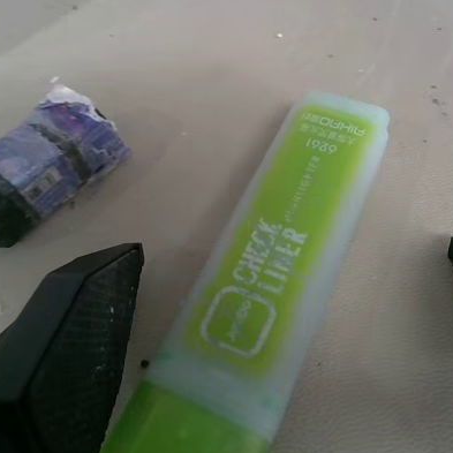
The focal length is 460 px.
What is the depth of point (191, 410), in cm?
7.4
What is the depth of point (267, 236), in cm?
9.0
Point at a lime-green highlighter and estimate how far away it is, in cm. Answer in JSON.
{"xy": [195, 430], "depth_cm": 7.2}
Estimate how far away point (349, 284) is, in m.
0.10
